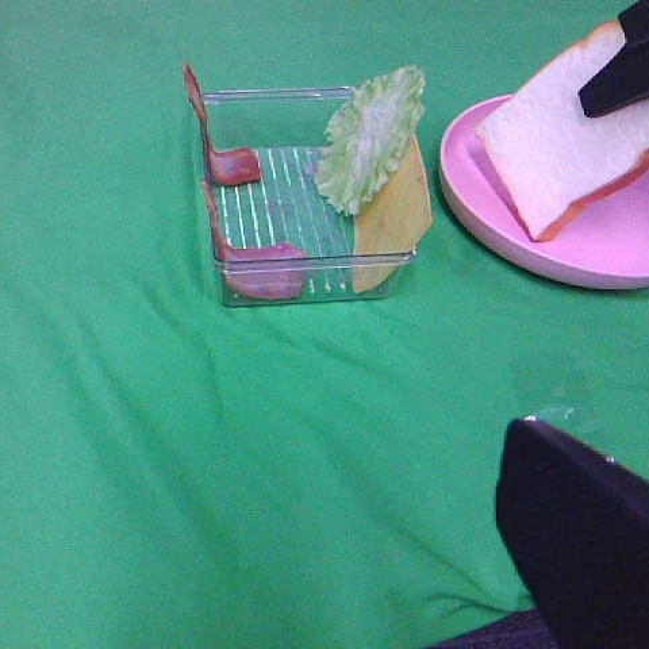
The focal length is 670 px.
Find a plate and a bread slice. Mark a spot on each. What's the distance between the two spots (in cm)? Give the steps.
Plate: at (613, 246), depth: about 50.1 cm
Bread slice: at (559, 158), depth: about 48.2 cm
Gap across the image: about 7.9 cm
Depth gap = 50.1 - 48.2 = 1.9 cm
Straight-line distance = sqrt(gap across the image^2 + depth gap^2) = sqrt(7.9^2 + 1.9^2) = 8.1 cm
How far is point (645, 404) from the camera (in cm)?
42.2
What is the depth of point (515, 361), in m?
0.439
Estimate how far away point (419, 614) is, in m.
0.338
